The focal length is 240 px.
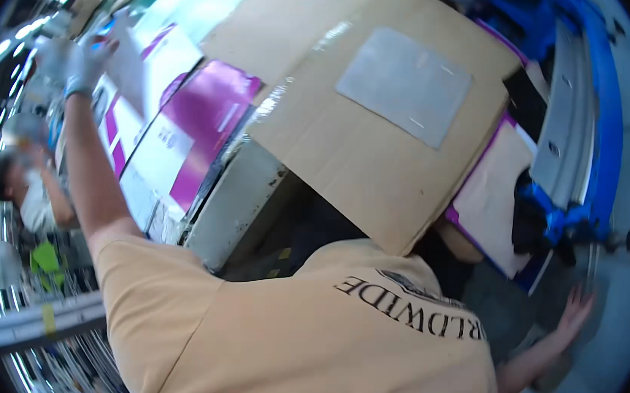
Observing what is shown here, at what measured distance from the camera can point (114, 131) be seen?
579mm

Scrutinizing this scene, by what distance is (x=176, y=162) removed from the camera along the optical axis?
0.494m

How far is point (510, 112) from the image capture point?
32.8 cm

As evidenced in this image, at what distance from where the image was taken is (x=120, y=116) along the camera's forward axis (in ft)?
1.886

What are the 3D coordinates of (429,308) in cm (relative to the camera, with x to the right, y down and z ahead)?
(10.1, 10.0, 17.4)

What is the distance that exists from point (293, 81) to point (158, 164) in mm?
405

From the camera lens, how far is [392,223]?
1.226 ft

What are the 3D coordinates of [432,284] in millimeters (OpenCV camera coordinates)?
(180, 136, 310)

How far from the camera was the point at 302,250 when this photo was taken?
0.639 meters

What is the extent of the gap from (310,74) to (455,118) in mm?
284

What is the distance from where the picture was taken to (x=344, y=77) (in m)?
0.392

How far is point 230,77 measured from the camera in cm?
46.2

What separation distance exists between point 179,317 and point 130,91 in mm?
830

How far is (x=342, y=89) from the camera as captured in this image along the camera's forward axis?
394 mm

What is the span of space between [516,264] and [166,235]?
0.801 meters

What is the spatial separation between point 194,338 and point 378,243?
0.318 meters

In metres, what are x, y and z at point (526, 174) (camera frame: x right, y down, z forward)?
(0.226, -0.023, 0.173)
